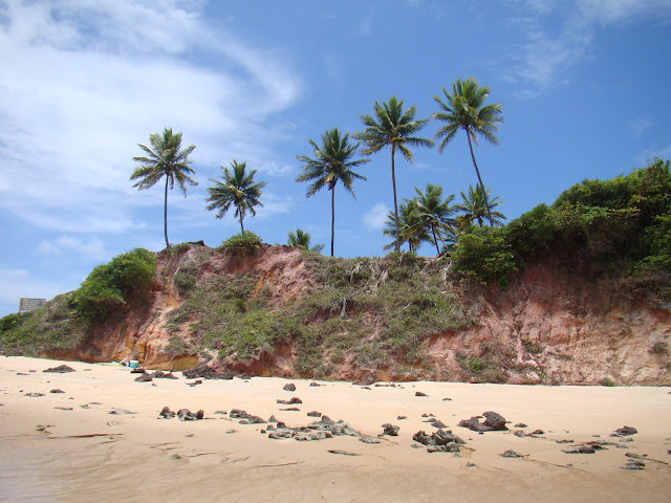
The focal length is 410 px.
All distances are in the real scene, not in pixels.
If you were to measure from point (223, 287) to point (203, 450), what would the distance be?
20343 mm

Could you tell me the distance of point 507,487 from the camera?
9.68 feet

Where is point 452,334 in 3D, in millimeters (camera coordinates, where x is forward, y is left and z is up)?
(15250, -4378, -3122)

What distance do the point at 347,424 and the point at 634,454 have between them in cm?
309

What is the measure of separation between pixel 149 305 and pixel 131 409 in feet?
63.0

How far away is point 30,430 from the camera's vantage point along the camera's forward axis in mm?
4969

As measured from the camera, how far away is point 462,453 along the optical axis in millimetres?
3938

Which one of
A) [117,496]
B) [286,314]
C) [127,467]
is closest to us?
[117,496]

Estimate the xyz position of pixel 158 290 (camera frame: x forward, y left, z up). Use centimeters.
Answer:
(2494, 1082, -241)

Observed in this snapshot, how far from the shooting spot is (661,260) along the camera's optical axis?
13797 mm

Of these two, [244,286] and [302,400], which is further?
[244,286]

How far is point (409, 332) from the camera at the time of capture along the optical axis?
51.4 ft

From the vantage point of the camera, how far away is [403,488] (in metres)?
2.92

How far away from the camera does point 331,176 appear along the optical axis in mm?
27891

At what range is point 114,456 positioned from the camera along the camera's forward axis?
3842mm

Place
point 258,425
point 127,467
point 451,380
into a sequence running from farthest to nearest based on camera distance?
point 451,380
point 258,425
point 127,467

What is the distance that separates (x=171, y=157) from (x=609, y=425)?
31.7m

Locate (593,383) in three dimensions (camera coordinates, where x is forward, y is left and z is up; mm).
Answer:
(12734, -8082, -4115)

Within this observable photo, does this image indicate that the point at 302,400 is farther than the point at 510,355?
No

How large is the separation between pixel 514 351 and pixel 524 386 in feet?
8.33

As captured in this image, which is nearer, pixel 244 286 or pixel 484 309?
pixel 484 309

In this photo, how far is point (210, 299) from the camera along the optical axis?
75.4 ft

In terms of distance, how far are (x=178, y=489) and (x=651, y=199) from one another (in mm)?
17327
